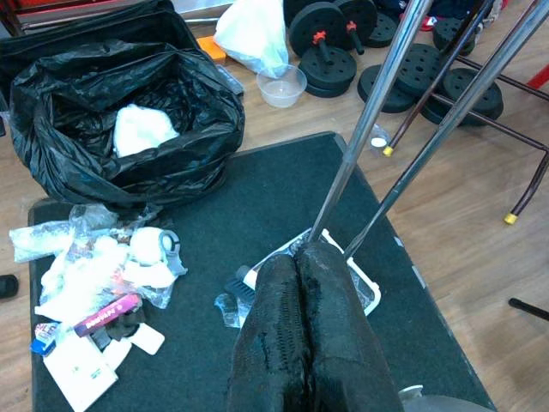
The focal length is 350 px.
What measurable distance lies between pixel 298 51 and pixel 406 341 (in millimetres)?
919

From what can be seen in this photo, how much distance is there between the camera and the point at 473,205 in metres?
0.99

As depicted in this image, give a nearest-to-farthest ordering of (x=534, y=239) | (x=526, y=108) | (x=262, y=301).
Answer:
(x=262, y=301) → (x=534, y=239) → (x=526, y=108)

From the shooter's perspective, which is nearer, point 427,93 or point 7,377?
point 7,377

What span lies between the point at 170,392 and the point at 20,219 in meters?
0.55

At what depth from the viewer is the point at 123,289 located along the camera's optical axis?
71.9 centimetres

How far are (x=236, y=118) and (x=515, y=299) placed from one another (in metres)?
0.82

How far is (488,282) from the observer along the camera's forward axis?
89.3 cm

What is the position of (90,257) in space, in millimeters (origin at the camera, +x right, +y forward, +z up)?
(-412, 745, -110)

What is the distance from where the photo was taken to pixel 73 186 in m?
0.68

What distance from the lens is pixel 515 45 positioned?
1.103 feet

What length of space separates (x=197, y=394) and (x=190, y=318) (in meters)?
0.15

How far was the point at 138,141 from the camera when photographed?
2.660 feet

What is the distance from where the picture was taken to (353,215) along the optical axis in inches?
36.03

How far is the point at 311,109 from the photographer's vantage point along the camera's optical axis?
3.575 ft

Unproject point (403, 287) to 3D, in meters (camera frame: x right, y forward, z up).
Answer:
(0.305, 0.850, -0.201)

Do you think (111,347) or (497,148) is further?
(497,148)
